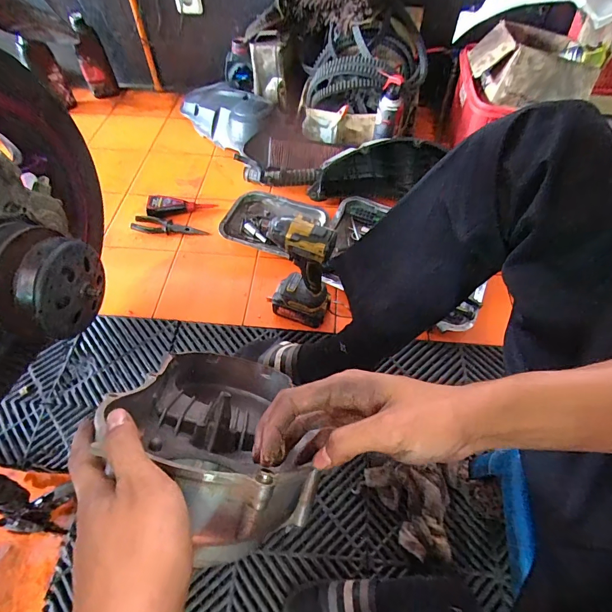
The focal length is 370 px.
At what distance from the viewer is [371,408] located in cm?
24.9

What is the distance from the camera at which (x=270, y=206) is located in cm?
102.1

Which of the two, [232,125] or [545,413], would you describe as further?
[232,125]

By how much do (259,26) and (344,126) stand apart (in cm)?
43.8

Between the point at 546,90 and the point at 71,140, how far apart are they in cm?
106.5

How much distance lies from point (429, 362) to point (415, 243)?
367 mm

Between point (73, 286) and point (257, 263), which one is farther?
point (257, 263)

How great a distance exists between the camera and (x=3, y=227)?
47.4 centimetres

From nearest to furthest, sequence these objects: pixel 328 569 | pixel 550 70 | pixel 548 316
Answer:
1. pixel 548 316
2. pixel 328 569
3. pixel 550 70

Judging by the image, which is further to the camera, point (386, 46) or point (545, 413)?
point (386, 46)

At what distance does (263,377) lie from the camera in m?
0.664

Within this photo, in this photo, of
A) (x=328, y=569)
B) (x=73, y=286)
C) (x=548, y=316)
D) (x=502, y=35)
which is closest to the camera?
(x=548, y=316)

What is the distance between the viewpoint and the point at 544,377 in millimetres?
280

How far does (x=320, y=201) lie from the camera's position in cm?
103.5

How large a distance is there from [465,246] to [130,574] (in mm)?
419

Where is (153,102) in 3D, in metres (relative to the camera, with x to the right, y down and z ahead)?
(-0.575, -0.765, 1.396)

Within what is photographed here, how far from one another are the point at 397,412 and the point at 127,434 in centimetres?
16.4

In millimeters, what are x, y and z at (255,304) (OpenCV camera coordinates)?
(-114, -3, 845)

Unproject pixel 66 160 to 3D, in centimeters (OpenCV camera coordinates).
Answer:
(-43.8, -26.6, 67.8)

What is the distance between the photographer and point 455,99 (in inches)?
48.01

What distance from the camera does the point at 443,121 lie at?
129.2cm

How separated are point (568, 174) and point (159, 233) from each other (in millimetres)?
895

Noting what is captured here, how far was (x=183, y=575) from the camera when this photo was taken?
0.165 metres
